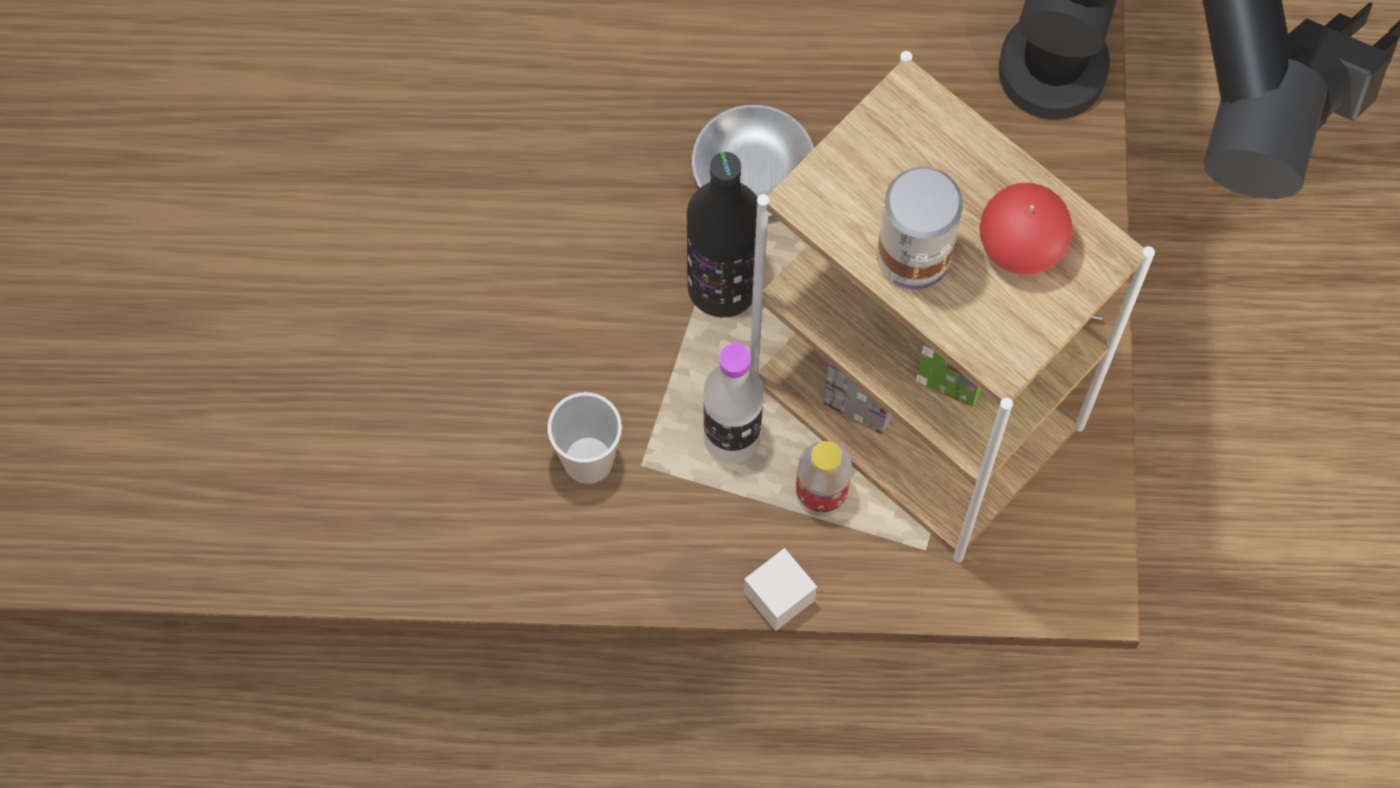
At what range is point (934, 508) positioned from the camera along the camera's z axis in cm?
281.4

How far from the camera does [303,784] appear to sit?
3359mm

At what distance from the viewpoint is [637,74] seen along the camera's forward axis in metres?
3.002

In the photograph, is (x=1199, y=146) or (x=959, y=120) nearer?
(x=959, y=120)

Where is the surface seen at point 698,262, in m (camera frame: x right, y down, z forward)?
(-0.002, -0.133, 2.786)

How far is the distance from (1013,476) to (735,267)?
36.1 cm

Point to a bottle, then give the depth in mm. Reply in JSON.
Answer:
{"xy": [722, 241], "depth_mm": 2720}

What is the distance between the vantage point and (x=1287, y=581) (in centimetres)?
344.8

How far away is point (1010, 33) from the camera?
117.39 inches

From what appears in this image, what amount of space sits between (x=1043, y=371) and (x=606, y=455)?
1.466 feet

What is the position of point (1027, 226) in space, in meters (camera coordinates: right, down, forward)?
(0.280, -0.143, 2.350)

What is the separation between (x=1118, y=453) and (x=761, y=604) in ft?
1.351

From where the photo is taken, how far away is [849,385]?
9.063 feet

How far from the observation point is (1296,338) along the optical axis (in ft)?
11.678

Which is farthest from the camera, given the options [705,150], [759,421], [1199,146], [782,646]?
[1199,146]

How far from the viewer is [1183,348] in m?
3.555

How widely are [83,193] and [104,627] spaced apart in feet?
2.292

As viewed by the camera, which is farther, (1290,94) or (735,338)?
(735,338)
